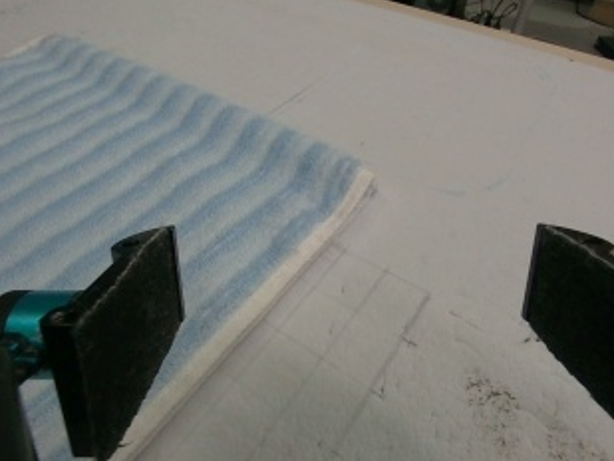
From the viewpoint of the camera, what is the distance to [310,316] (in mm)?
164

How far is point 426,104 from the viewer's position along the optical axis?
0.890 ft

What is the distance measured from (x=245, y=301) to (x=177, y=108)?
0.146 metres

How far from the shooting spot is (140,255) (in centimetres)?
8.6

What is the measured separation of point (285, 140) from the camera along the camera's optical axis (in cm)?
23.4

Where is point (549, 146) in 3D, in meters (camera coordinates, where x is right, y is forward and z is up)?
(0.138, 0.244, 0.048)

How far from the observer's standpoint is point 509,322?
0.163m

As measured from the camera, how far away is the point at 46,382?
0.433ft

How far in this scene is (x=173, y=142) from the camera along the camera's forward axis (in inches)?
9.31

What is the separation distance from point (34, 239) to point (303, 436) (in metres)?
0.140

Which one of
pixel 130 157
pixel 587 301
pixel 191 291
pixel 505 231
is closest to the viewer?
pixel 587 301

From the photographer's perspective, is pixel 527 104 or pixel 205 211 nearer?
pixel 205 211

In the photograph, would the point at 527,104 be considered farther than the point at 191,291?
Yes

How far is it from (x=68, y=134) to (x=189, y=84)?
0.079m

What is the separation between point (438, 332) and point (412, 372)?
20 millimetres

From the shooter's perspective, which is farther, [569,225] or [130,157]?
[130,157]

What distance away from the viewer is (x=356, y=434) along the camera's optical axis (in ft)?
0.440

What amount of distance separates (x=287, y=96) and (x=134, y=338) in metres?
0.220

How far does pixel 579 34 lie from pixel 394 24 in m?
2.094

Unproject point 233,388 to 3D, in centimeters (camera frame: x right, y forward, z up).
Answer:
(-2.5, 14.4, -5.3)

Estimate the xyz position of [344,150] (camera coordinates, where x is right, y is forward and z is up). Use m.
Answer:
(0.021, 0.237, 0.044)

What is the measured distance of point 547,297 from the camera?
3.62 inches

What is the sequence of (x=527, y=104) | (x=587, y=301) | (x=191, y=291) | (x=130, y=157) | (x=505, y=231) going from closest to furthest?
(x=587, y=301), (x=191, y=291), (x=505, y=231), (x=130, y=157), (x=527, y=104)
